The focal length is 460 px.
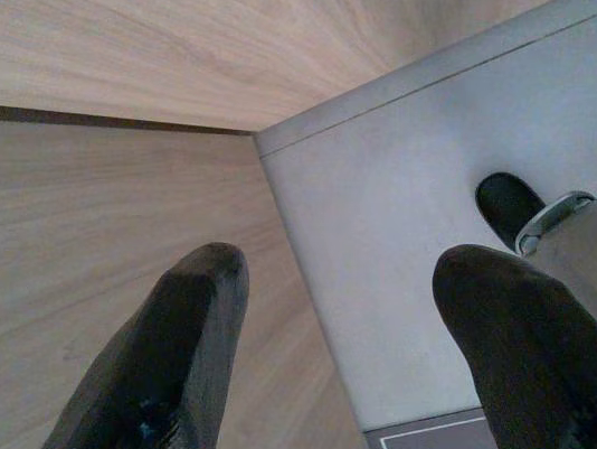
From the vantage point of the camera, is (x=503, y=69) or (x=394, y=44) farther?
(x=503, y=69)

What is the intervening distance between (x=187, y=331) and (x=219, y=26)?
278 millimetres

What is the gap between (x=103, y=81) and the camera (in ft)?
1.05

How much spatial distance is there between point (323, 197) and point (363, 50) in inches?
10.84

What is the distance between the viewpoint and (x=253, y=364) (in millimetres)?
517

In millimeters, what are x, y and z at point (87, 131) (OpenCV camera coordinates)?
(-184, -81, 402)

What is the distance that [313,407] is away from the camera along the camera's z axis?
2.053 ft

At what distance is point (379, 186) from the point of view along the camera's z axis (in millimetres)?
680

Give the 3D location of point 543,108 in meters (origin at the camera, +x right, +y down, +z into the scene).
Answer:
(0.324, -0.153, 0.583)

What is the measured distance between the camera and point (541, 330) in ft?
0.21

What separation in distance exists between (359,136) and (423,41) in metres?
0.17

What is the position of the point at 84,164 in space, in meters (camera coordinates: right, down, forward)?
(-0.181, -0.051, 0.389)

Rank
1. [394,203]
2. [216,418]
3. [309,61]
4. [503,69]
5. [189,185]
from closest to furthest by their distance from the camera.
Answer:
[216,418] < [309,61] < [189,185] < [503,69] < [394,203]

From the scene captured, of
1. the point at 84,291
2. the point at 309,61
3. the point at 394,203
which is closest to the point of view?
the point at 84,291

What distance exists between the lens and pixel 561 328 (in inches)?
2.44

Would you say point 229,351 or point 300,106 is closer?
point 229,351

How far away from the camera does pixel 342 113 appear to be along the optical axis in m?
0.68

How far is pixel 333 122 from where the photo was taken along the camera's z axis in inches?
27.14

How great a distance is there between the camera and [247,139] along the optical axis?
0.70 meters

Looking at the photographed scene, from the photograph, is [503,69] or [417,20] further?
[503,69]

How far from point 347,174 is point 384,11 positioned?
322 millimetres

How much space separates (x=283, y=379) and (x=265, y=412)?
0.226ft

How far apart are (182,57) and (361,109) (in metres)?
0.39
